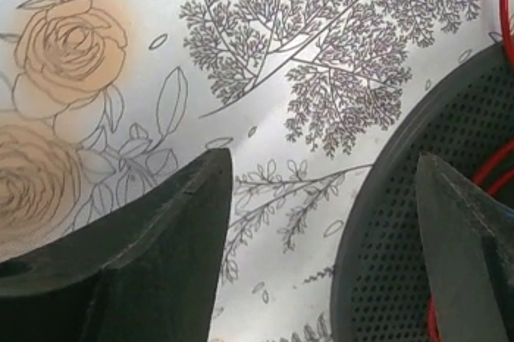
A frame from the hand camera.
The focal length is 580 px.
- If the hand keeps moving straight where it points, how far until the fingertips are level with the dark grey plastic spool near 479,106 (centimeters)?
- Along the gripper's pointing direction, the dark grey plastic spool near 479,106 lies ahead of the fingertips by 6.1cm.
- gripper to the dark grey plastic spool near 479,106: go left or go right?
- To grasp the dark grey plastic spool near 479,106, the jaws have to slide right.
